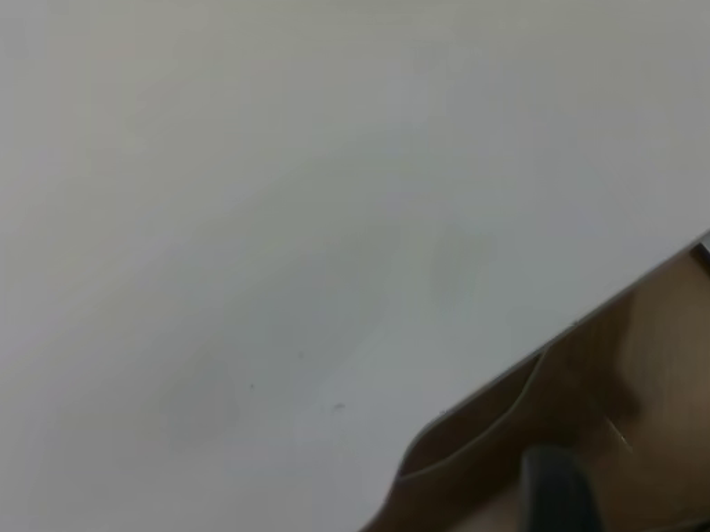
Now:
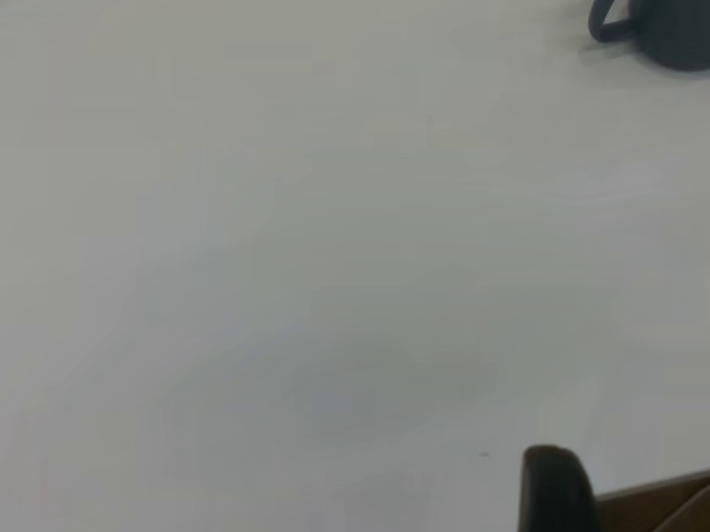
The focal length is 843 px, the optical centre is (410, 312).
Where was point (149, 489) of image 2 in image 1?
out of view
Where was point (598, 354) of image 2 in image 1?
[416, 267]
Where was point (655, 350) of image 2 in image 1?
[467, 244]
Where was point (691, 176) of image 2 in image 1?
[446, 57]
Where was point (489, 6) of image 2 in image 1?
out of view
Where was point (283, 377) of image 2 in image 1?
[107, 404]
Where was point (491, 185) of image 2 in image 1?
[253, 129]
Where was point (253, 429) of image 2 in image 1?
[95, 469]
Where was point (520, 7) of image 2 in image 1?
out of view
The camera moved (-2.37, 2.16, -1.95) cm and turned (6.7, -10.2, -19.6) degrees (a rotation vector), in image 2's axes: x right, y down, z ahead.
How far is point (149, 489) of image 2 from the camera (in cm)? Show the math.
Match in image 1: out of view, so can't triangulate
Depth by eye ~ 46.8 cm
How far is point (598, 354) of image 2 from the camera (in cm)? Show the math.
Match in image 1: (416, 267)
Lens distortion: small
Without the rotation = (416, 267) rotated by (-6.7, 10.2, 19.6) degrees = (563, 395)
Parallax in y = 395 - 354 = 41 px
Pixels from centre = 395 - 312 = 83 px
Depth = (focal length * move down - pixels from centre * move ahead) / parallax = (843 * 2.16 - 83 * (-1.95)) / 41 = (1820.88 - (-161.85)) / 41 = 1982.73 / 41 = 48.4 cm
